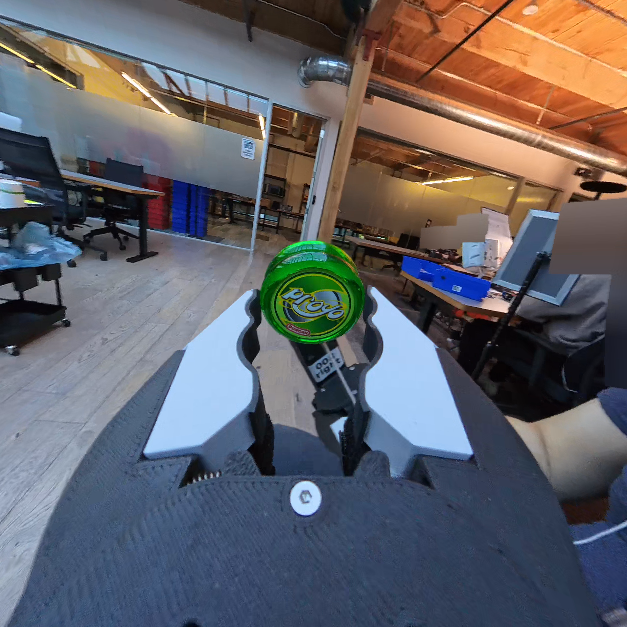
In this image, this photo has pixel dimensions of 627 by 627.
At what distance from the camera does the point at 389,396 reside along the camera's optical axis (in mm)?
74

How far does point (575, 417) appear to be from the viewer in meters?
0.332

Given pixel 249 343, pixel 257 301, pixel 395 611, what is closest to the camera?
pixel 395 611

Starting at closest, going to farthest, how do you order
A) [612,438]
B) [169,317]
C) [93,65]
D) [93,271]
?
[612,438]
[169,317]
[93,271]
[93,65]

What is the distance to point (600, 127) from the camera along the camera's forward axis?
4740 mm

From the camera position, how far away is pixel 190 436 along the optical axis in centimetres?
6.5

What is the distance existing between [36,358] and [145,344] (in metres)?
0.451

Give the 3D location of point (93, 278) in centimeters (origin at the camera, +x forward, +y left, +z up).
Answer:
(228.6, 191.1, 30.1)

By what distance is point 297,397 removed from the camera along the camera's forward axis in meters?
1.424

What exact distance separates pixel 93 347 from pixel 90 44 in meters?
4.908

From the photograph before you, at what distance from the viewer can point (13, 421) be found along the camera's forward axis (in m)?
0.968

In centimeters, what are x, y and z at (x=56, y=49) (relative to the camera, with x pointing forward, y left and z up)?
(373.6, 363.7, 371.8)

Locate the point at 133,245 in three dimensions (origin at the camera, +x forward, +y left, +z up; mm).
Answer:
(3527, 2411, 898)

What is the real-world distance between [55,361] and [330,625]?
5.857 feet

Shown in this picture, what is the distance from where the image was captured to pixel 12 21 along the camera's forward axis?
352.5 cm

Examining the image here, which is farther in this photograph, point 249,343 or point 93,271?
point 93,271

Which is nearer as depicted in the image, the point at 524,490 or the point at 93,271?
the point at 524,490

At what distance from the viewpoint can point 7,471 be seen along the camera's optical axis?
32.30 inches

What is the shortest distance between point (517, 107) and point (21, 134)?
260.77 inches

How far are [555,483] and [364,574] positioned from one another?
17.27 inches

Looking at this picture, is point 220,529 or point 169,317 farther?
point 169,317

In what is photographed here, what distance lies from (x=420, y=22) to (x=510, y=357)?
3.929 metres

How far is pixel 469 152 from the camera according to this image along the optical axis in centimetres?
479.8
